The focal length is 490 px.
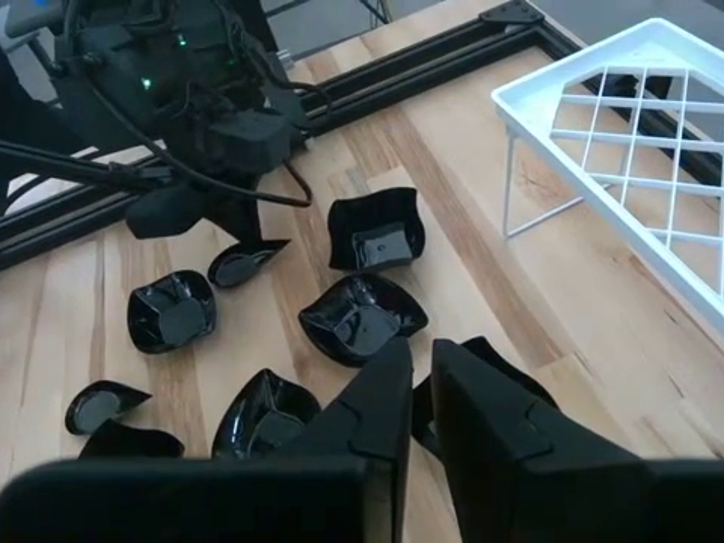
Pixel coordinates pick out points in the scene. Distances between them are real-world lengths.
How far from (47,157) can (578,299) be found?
1.720 feet

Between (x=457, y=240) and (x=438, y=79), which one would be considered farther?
(x=438, y=79)

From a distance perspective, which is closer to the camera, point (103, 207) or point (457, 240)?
point (457, 240)

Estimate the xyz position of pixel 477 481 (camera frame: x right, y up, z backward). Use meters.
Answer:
(0.018, -0.032, -0.074)

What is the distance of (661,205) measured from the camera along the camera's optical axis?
0.424 m

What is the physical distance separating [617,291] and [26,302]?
0.586 metres

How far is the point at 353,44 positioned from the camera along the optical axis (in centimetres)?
67.7

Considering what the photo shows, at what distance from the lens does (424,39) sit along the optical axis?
0.644 metres

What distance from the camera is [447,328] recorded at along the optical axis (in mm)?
402

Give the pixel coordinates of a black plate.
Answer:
(509, 370)

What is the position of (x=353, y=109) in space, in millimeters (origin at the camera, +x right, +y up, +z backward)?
(-9, 192, -580)

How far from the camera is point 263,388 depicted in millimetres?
379

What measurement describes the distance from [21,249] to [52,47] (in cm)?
33.5

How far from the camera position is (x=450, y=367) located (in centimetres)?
8.8

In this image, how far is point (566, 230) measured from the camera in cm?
43.2

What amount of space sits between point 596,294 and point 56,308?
526 mm

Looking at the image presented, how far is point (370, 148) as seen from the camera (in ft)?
1.804
